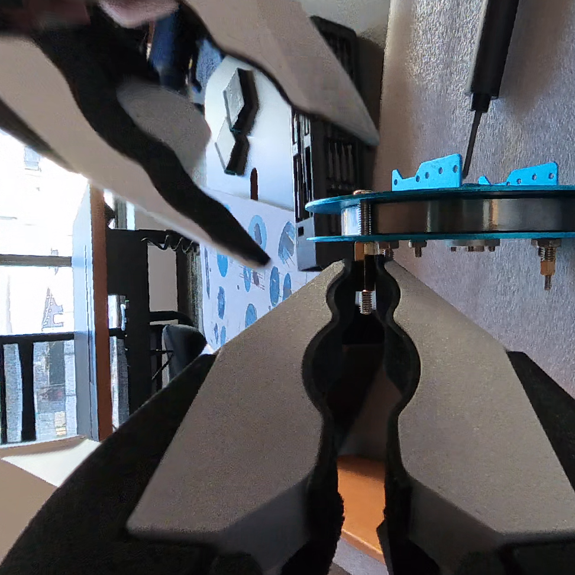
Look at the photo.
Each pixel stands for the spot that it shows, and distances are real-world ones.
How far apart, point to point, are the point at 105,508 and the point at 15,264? 140.1in.
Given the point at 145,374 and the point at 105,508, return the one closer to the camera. The point at 105,508.
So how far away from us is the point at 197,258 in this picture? 127.0in.
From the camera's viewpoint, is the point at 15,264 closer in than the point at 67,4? No.
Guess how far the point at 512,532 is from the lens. 2.3in.
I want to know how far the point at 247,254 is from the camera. 6.9in.
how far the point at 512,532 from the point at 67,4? 7.6in.
